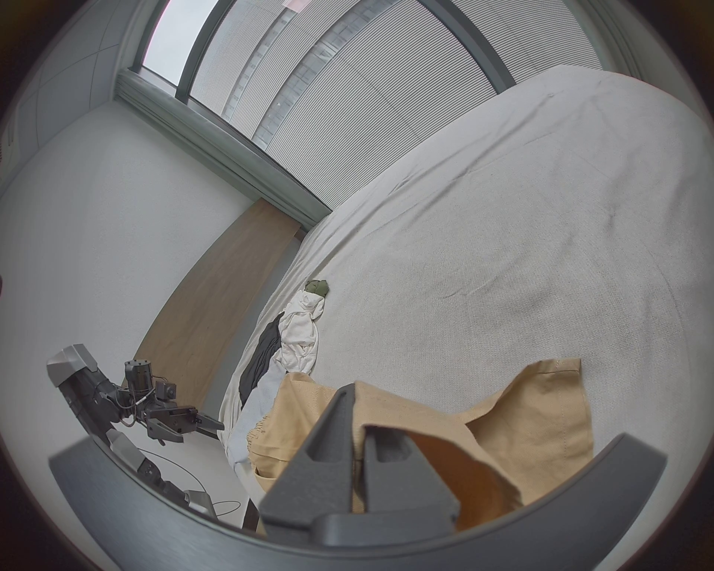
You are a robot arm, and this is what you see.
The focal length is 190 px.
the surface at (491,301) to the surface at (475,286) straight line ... 3.3 cm
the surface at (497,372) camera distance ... 15.2 cm
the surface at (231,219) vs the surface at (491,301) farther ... the surface at (231,219)
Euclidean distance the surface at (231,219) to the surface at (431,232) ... 135.6 cm
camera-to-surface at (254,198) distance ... 132.2 cm
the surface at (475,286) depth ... 22.5 cm
